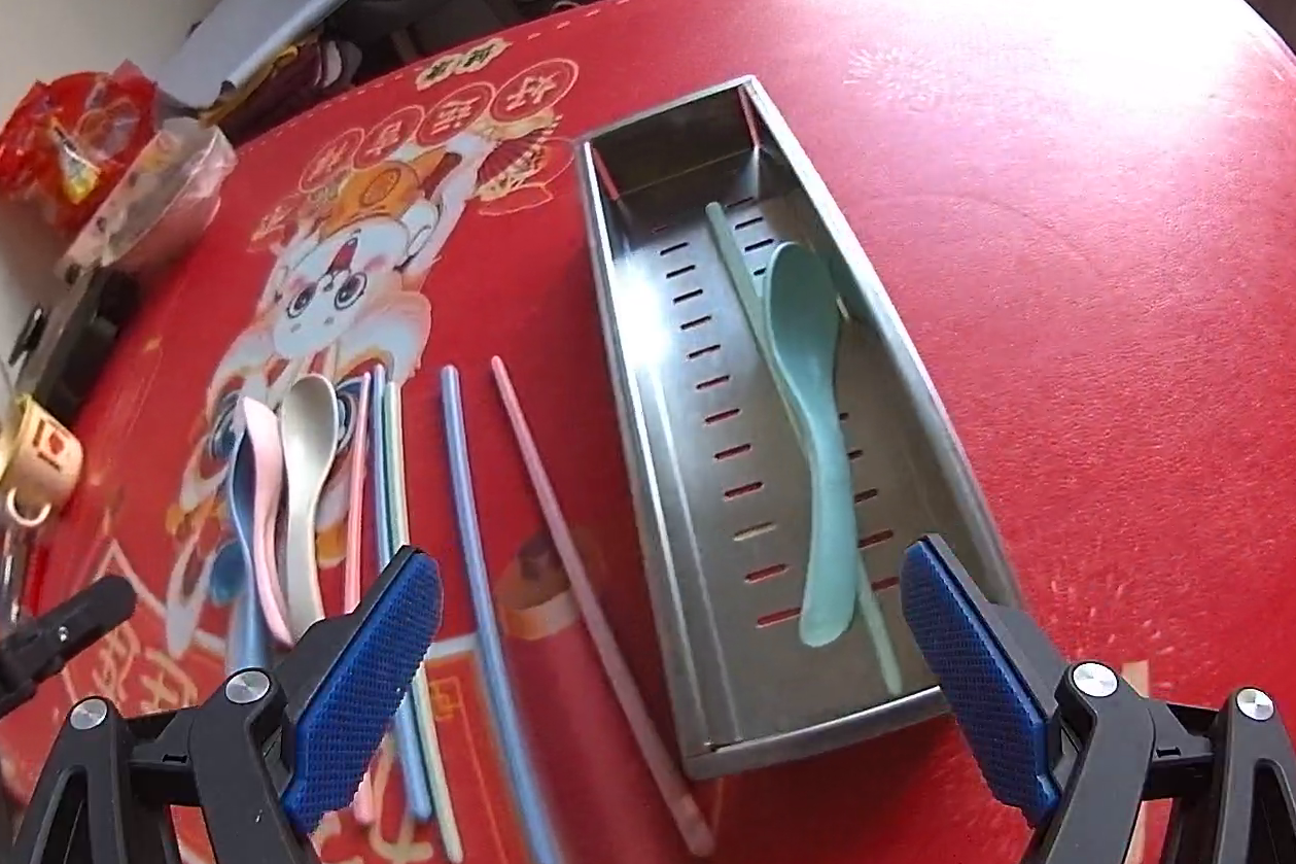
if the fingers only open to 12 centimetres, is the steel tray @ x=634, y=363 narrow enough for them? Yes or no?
yes
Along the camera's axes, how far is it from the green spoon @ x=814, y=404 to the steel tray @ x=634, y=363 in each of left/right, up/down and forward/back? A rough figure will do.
left: 6 centimetres; up: 1 centimetre; forward: 1 centimetre
